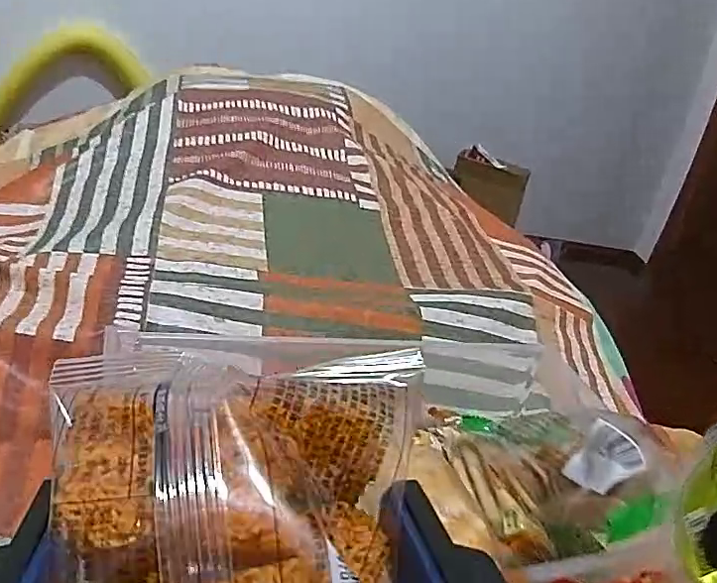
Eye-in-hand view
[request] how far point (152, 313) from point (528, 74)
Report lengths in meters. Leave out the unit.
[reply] 1.702
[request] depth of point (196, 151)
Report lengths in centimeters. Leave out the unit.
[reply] 54.9
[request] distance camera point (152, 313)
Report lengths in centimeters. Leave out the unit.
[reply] 36.5
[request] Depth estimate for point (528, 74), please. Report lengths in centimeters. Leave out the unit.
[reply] 177.0
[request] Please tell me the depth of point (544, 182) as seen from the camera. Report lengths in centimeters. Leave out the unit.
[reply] 204.2
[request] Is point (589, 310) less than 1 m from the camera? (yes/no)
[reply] yes
